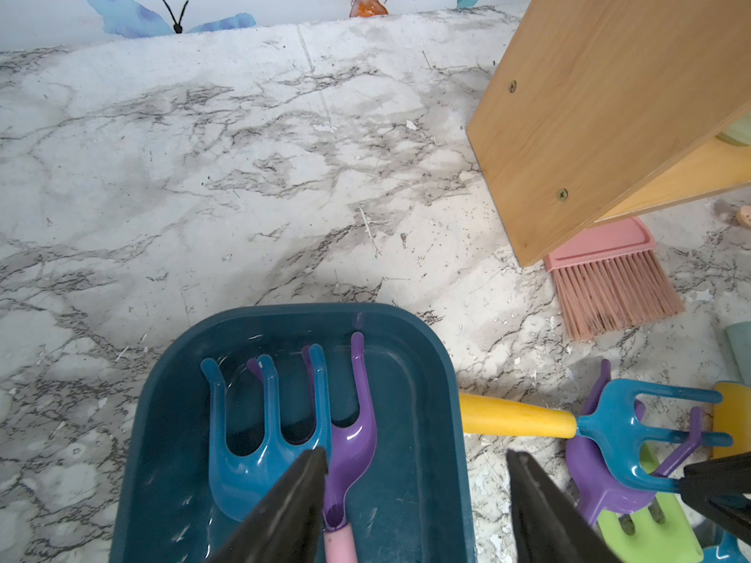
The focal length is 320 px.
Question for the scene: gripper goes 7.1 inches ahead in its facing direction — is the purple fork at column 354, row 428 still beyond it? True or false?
false

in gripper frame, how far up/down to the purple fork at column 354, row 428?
In gripper coordinates, the vertical correction needed to align with the purple fork at column 354, row 428 is 3.4 inches down.

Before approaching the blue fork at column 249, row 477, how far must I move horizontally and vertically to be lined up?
Correction is 3.7 inches to the left and 3.3 inches down.

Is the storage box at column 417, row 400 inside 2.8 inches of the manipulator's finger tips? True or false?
false

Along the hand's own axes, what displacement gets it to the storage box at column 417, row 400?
In the gripper frame, the offset from the fingertips to the storage box at column 417, row 400 is 0.1 inches to the right, 3.3 inches down and 4.2 inches forward.

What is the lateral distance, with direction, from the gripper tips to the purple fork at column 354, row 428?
For the purple fork at column 354, row 428: 1.6 inches to the left.

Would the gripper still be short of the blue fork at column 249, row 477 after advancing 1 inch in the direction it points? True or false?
true

